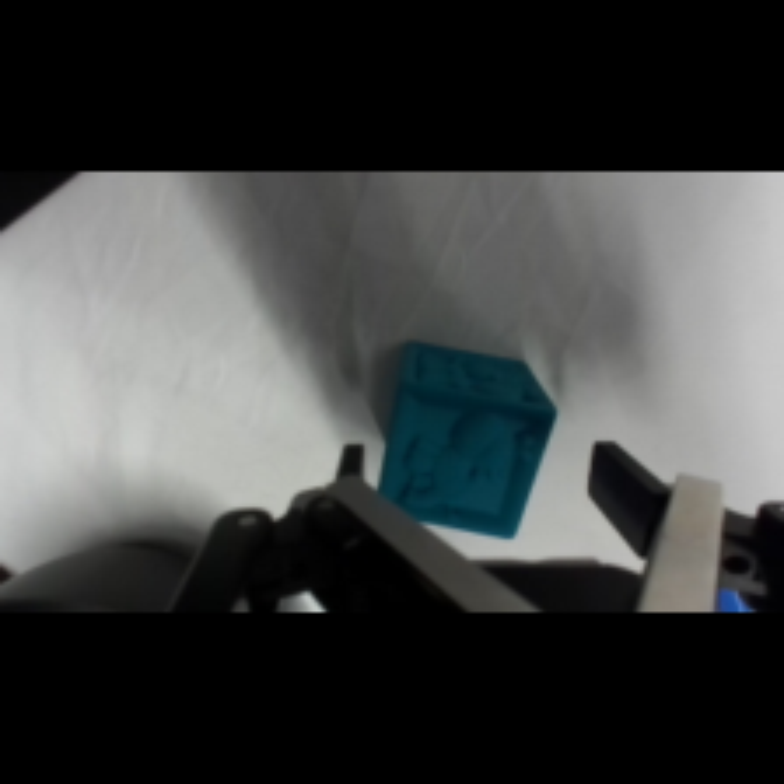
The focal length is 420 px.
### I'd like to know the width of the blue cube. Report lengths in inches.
2.0 in.

